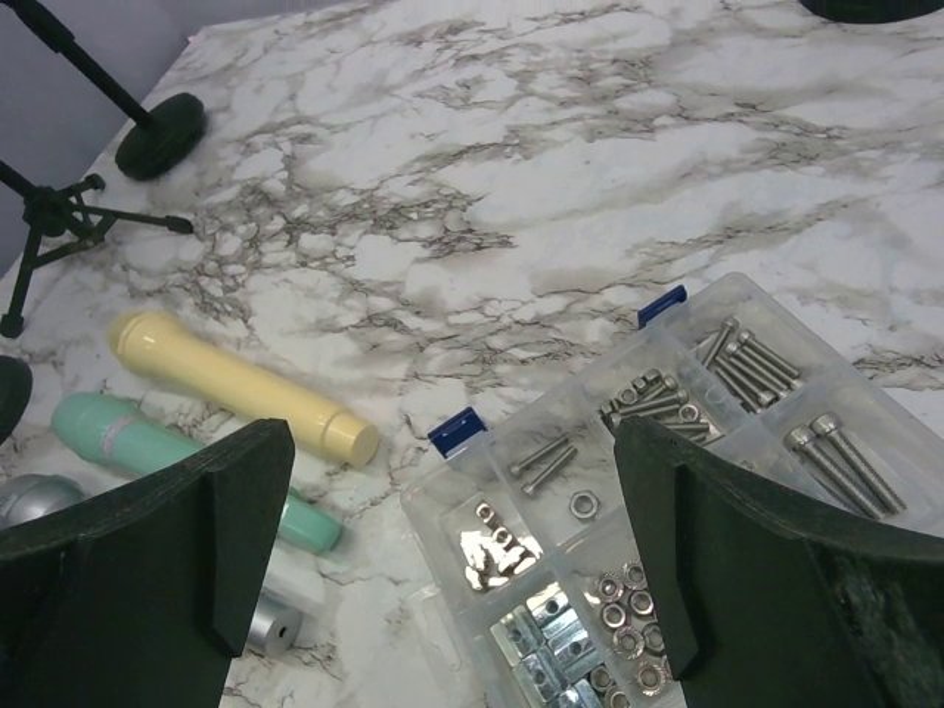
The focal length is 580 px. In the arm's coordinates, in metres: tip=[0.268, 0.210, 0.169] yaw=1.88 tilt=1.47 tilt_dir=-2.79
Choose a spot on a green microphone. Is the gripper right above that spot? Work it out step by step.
Green microphone: pixel (103, 428)
Spot straight below the gripper: (565, 566)
Error right in the image ~ -0.283 m
Error up in the image ~ 0.101 m
Image right, in the arm's axes = (cos(yaw), sin(yaw)) = (cos(1.88), sin(1.88)) = (-0.304, 0.953)
Image up, in the arm's axes = (-sin(yaw), cos(yaw)) = (-0.953, -0.304)
Move = error right * image right + error up * image up = -0.283 * (-0.304, 0.953) + 0.101 * (-0.953, -0.304) = (-0.010, -0.300) m
Goal = tip + move = (0.268, 0.210) + (-0.010, -0.300) = (0.258, -0.090) m
Length of the move = sqrt((-0.010)**2 + (-0.300)**2) = 0.300 m
Lined up (within 0.02 m)? 0.300 >= 0.02, so no
